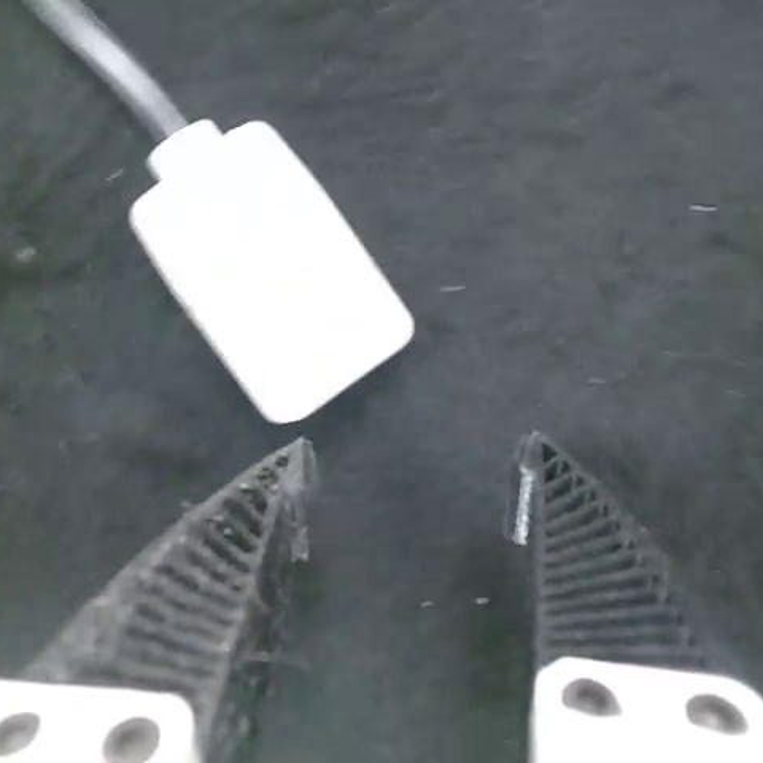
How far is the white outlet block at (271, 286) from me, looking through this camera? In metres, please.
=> Approximately 0.130 metres.
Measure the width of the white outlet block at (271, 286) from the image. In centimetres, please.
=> About 3.3 centimetres.
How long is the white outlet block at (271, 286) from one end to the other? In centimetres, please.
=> That's around 5.5 centimetres.
